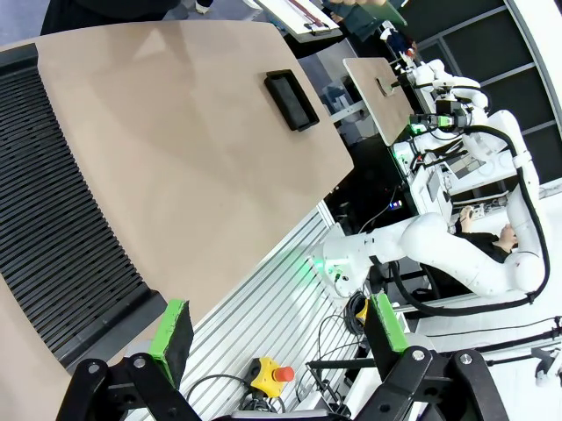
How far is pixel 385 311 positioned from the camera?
4.93 inches

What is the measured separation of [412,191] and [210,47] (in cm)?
161.5

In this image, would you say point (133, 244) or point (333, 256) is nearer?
point (133, 244)

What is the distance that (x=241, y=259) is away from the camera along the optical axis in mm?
612

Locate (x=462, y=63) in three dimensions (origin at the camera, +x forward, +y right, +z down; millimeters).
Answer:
(3659, 2591, -2166)

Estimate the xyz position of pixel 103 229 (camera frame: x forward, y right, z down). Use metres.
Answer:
(0.407, -0.254, 0.020)

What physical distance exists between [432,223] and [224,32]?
780mm

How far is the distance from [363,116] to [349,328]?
5.123 ft

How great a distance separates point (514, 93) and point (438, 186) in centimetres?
268.1

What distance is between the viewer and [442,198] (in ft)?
8.335

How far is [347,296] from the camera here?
1067 millimetres

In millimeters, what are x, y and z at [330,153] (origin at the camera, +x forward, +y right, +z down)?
(993, 159, -199)

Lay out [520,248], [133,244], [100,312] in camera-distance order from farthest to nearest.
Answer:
[520,248], [133,244], [100,312]

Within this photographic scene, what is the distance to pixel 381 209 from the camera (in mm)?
2446

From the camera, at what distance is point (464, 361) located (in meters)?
0.087

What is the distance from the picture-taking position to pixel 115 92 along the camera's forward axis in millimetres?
493

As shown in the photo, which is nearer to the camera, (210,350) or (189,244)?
(189,244)

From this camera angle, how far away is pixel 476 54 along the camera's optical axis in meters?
3.476

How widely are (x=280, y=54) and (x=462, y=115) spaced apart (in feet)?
1.943

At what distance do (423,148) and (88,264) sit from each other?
75.65 inches

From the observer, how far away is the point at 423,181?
2.178 meters

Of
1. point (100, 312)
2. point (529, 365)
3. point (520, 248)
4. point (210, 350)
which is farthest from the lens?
point (529, 365)

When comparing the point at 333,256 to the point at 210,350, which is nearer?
the point at 210,350
